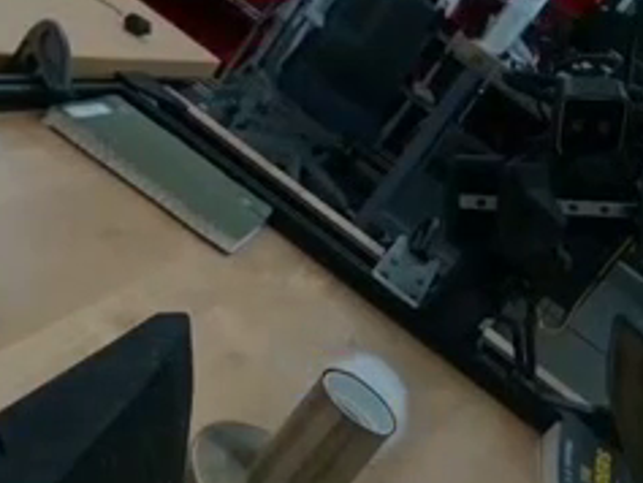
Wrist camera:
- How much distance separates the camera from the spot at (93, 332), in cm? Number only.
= 44
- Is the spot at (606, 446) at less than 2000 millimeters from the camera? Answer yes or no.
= Yes.
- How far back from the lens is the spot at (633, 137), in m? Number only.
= 0.60
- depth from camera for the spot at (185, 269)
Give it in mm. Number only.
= 577
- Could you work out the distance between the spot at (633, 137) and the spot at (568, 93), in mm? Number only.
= 56
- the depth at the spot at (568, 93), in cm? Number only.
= 59
